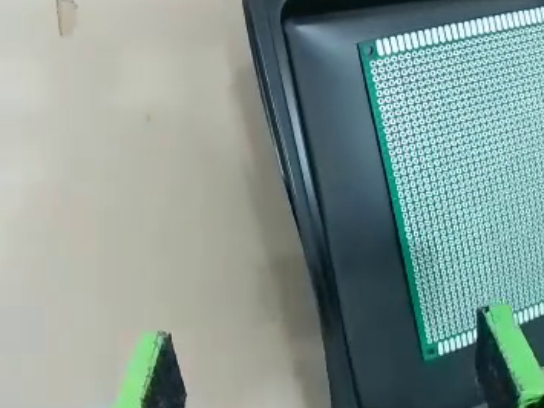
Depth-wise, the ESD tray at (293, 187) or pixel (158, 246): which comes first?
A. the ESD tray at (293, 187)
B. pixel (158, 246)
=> A
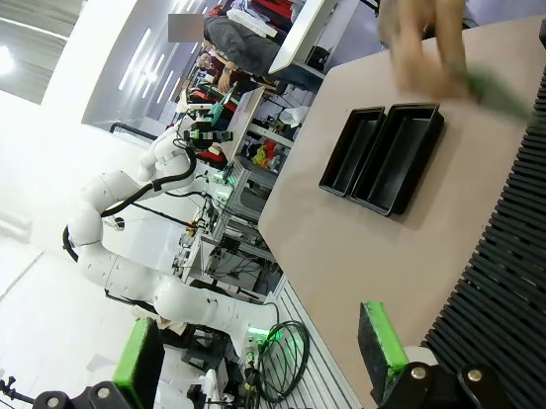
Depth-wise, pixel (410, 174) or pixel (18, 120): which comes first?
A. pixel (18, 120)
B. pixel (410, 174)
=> B
